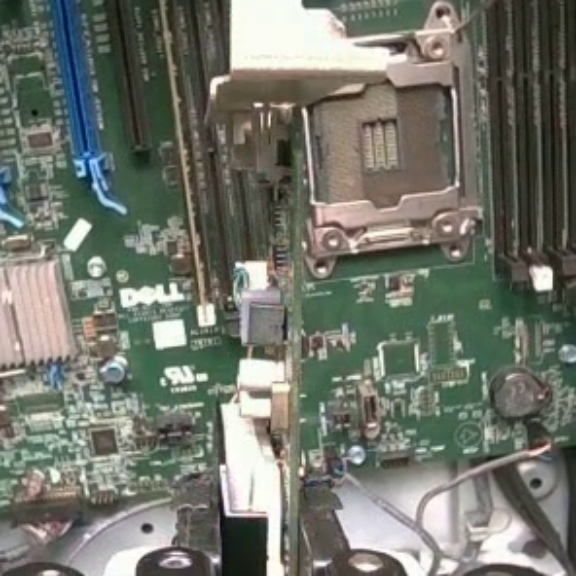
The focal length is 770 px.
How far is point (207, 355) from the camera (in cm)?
33.0
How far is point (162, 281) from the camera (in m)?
0.322
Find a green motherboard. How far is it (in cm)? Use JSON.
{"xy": [74, 189], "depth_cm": 31.2}
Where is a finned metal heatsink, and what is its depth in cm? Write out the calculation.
Position in the image: (12, 306)
Edge pixels: (5, 265), (21, 365)
Apparent span = √((21 - 5)² + (365 - 265)²) = 101 px
Real span ≈ 4.3 cm
Depth = focal length × real span / apparent span = 770 × 4.3 / 101 = 32.8 cm
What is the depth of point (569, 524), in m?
0.371
